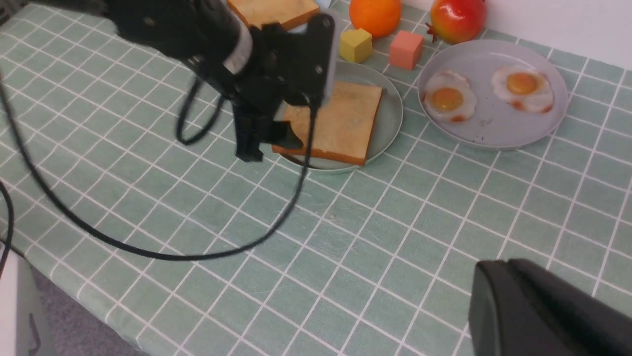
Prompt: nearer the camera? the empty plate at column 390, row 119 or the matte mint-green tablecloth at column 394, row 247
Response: Closer: the matte mint-green tablecloth

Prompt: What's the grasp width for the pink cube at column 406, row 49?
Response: About 4.8 centimeters, judging by the image.

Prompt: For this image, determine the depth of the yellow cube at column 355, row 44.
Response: Estimated at 62.8 centimeters.

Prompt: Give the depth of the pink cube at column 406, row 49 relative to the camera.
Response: 62.2 centimeters or so.

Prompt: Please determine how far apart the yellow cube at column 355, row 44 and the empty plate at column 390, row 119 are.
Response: They're about 12.3 centimeters apart.

